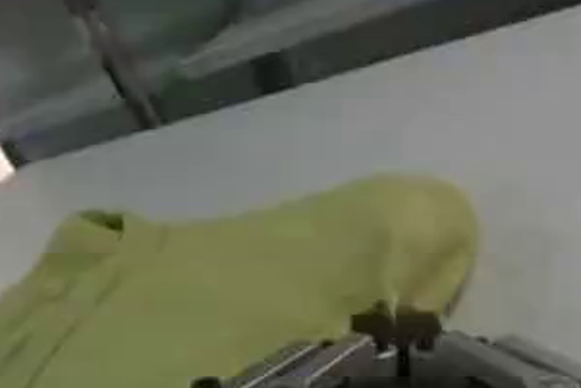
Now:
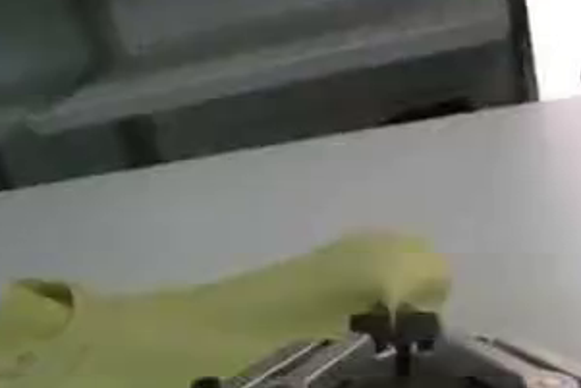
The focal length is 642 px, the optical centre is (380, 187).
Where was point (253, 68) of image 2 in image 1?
out of view
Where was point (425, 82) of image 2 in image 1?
out of view
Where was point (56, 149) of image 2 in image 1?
[206, 94]
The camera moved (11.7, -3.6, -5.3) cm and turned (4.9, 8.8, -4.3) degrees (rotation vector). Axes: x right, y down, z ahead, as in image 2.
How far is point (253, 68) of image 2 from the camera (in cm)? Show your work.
Match in image 1: out of view, so can't triangulate
Depth by eye ≈ 110.0 cm
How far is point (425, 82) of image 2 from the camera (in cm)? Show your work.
Match in image 1: out of view, so can't triangulate
Depth by eye ≈ 137.6 cm
